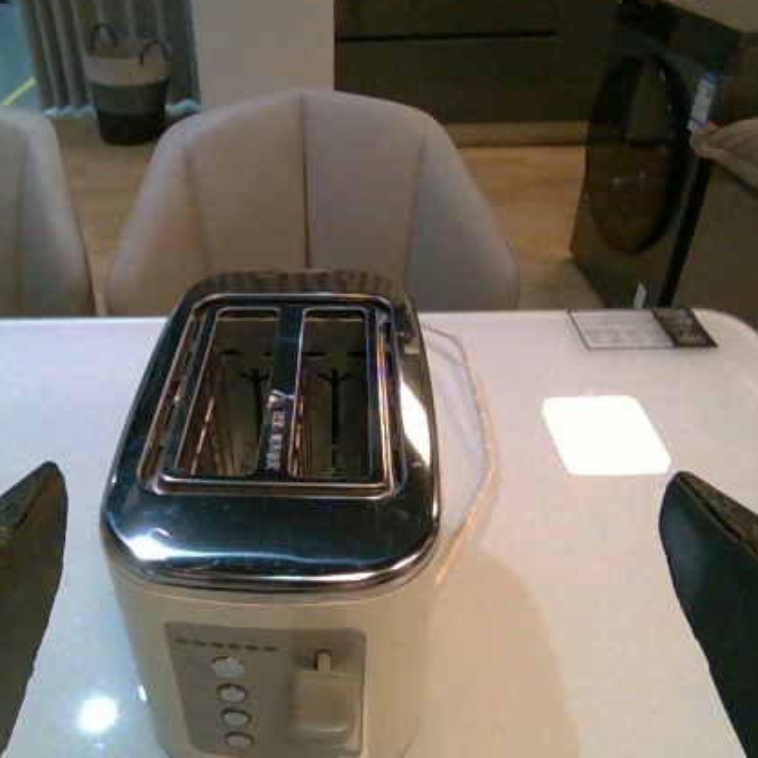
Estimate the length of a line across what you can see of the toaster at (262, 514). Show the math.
Real size ≈ 14.4 cm
Endpoints: (102, 514), (439, 514)
Apparent size = 439 − 102 = 337 px
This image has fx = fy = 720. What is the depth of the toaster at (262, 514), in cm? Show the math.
Depth = focal length × real size ÷ apparent size = 720 × 14.4 ÷ 337 = 30.8 cm
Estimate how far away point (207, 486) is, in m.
0.32
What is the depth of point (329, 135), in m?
0.93
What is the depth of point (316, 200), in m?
0.95
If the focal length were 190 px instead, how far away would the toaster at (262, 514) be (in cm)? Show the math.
Depth = focal length × real size ÷ apparent size = 190 × 14.4 ÷ 337 = 8.1 cm
